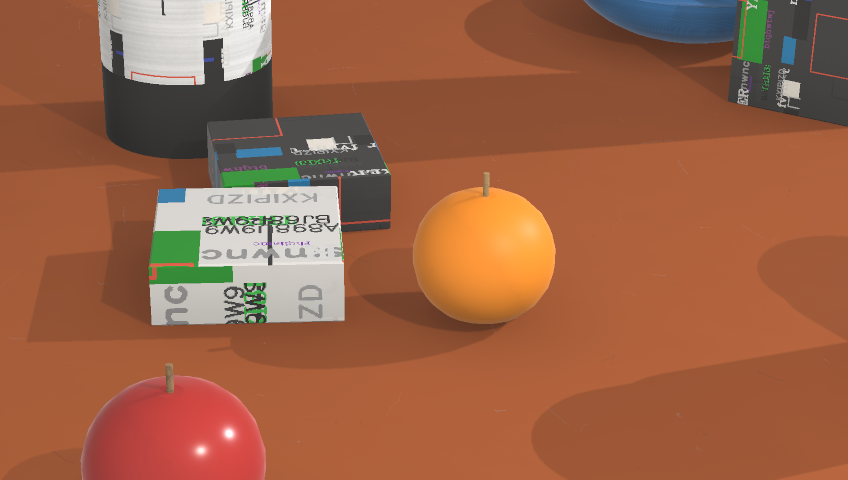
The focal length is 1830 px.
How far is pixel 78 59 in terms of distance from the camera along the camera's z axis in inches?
41.72

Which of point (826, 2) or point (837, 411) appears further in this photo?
point (826, 2)

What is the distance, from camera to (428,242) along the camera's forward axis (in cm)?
75.5

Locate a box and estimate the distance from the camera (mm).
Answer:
[247, 256], 766 mm

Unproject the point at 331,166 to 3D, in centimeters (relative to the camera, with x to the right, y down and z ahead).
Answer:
(-4.3, -3.4, 85.3)

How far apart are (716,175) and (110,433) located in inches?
16.50

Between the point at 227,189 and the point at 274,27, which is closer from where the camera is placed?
the point at 227,189

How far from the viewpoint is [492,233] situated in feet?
2.443

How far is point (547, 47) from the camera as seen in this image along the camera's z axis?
109.1 cm

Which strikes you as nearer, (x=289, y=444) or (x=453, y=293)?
(x=289, y=444)

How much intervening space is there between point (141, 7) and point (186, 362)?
230 millimetres

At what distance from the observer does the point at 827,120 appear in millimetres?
989

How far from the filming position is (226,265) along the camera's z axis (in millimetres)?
760

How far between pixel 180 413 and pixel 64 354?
16.2 centimetres

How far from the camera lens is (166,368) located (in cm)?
60.4

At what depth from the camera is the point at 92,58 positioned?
3.483 ft

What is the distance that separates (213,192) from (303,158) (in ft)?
0.182

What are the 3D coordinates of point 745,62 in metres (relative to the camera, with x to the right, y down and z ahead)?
(0.176, -0.097, 1.000)
